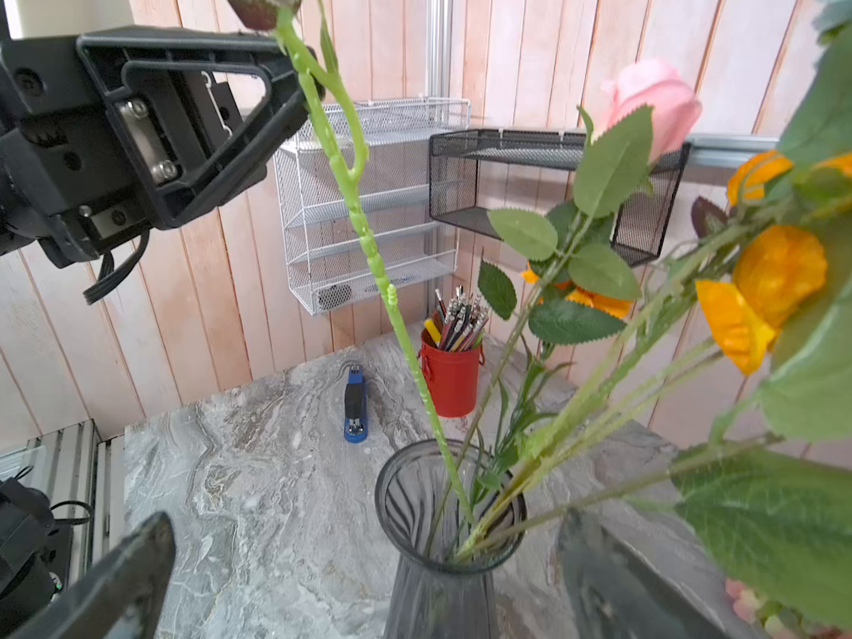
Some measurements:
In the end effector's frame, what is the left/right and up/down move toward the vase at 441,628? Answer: 5.1 centimetres to the right; 23.3 centimetres down
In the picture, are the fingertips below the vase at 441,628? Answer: no
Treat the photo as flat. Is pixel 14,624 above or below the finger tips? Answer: below
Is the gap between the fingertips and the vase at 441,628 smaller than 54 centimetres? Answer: yes
